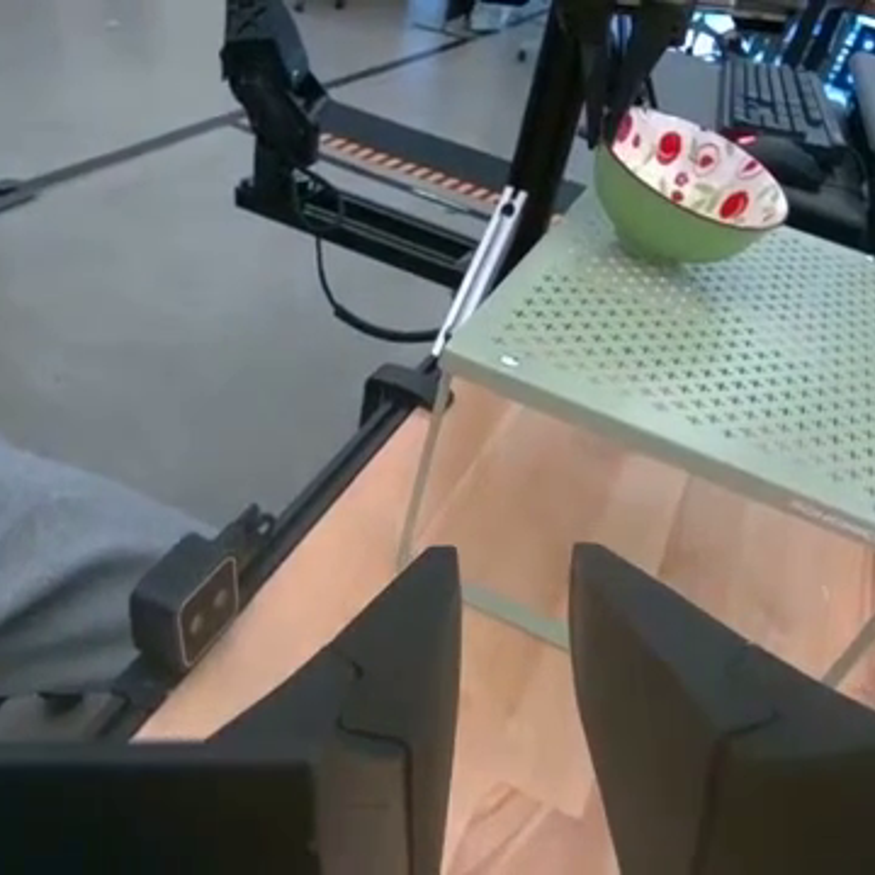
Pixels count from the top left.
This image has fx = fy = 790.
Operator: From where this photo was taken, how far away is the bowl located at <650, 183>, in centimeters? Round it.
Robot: About 48 centimeters.
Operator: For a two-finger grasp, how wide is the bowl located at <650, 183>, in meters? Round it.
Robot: Somewhere near 0.10 meters.
